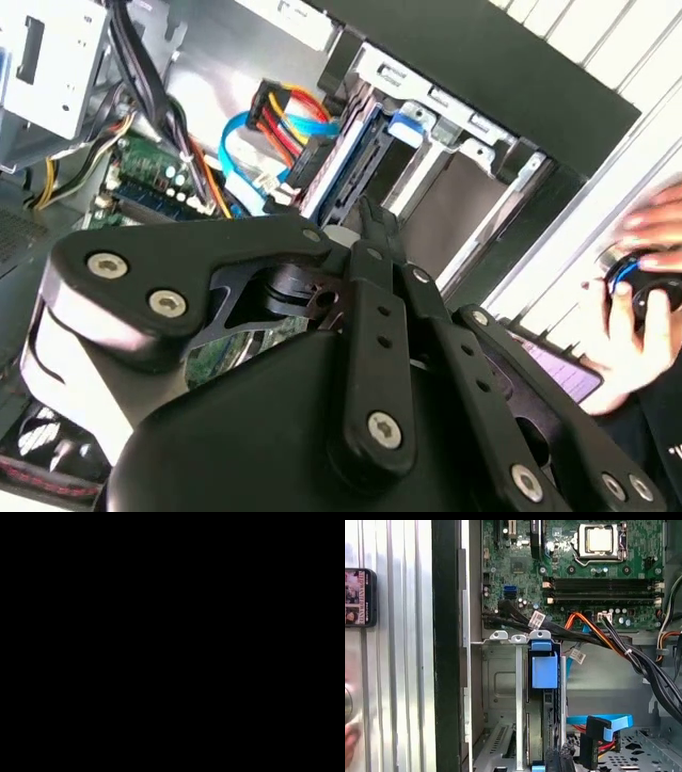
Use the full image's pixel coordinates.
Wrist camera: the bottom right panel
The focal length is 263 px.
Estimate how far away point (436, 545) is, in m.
0.20
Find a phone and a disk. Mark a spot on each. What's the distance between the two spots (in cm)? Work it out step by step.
Phone: pixel (351, 596), depth: about 35.4 cm
Disk: pixel (544, 672), depth: about 21.8 cm
Difference across the image: about 28.0 cm
Depth difference = 35.4 - 21.8 = 13.6 cm
Total distance = sqrt(difference across the image^2 + depth difference^2) = sqrt(28.0^2 + 13.6^2) = 31.1 cm
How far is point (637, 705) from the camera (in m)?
0.38
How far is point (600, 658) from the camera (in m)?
0.38
